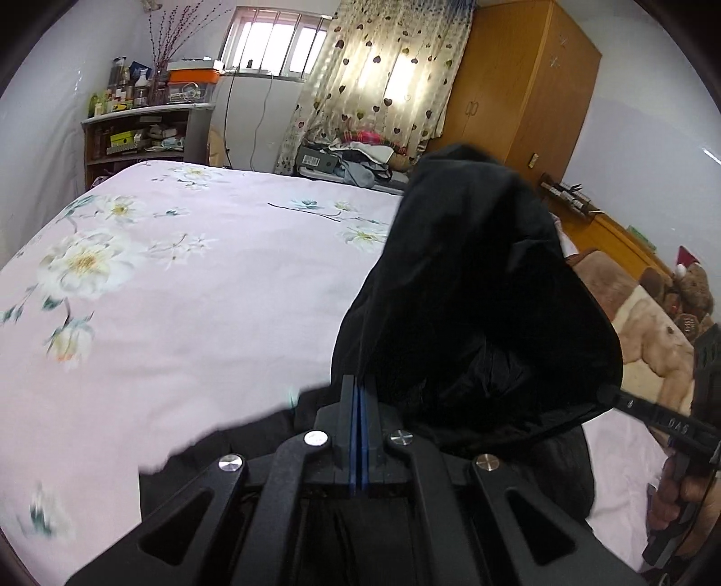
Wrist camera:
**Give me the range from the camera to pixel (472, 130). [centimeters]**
Roughly 124.4 centimetres

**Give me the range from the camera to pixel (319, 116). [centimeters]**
Roughly 136.9 centimetres

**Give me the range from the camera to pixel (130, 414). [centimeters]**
Roughly 19.4 centimetres

